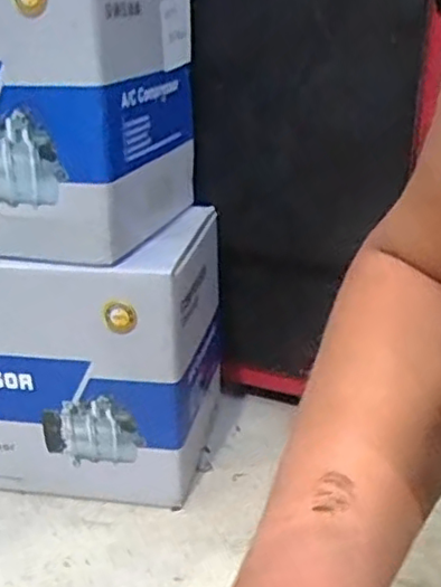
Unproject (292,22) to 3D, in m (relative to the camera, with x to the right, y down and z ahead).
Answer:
(0.057, -0.215, 0.601)

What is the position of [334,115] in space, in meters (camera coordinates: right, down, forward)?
(0.093, -0.144, 0.610)

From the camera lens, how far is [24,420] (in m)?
0.59

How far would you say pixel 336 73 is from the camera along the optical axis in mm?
596

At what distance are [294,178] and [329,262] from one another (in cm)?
9.3

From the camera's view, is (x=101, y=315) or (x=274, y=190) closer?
(x=101, y=315)

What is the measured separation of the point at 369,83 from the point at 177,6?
16.8 cm

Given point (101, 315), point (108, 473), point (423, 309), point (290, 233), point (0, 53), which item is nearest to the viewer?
point (423, 309)

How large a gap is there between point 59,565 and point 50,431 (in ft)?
0.38

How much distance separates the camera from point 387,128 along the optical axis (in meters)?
0.62

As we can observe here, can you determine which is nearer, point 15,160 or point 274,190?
point 15,160

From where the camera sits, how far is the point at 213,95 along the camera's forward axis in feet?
2.12

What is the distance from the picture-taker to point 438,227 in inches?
12.97

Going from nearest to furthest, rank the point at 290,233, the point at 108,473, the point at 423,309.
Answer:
the point at 423,309
the point at 108,473
the point at 290,233

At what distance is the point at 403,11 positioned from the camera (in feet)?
1.86

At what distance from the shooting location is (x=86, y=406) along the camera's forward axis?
57.6 centimetres

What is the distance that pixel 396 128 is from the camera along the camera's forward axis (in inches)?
24.63

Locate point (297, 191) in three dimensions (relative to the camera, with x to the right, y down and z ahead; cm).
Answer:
(6.7, -8.7, 64.1)

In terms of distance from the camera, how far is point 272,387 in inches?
29.54

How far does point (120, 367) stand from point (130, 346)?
2.1 cm

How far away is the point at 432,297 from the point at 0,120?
336 millimetres

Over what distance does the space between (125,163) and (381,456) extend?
0.34 m

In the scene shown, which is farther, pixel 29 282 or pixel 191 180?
pixel 191 180
